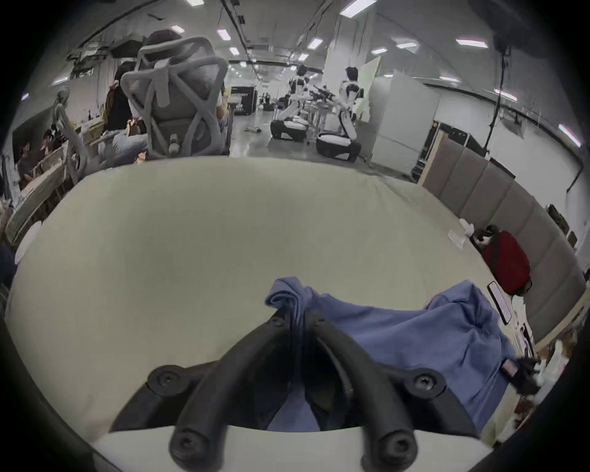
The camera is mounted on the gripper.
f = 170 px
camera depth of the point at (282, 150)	97 inches
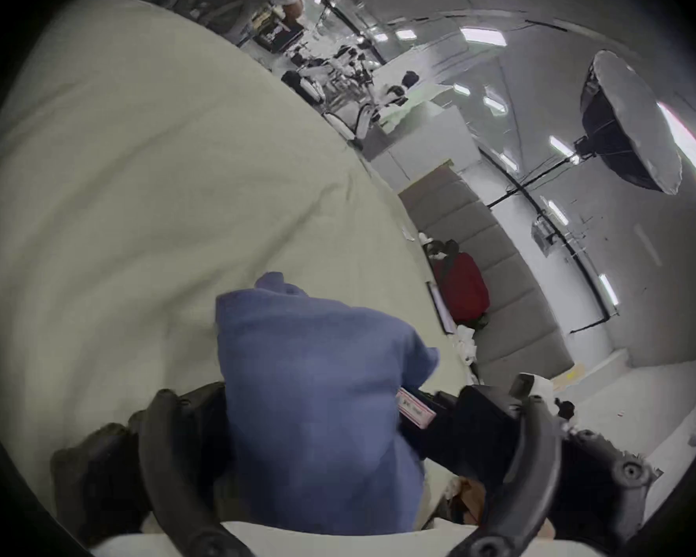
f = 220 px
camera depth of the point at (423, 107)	108 inches
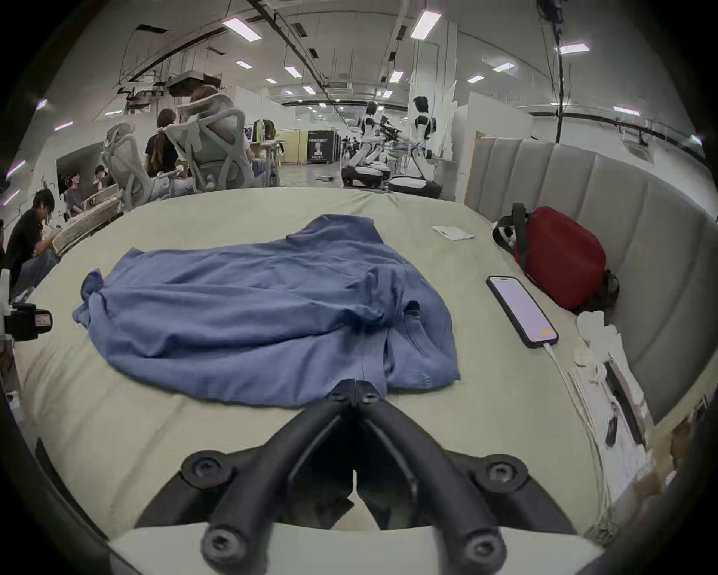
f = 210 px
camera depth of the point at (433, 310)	9 inches
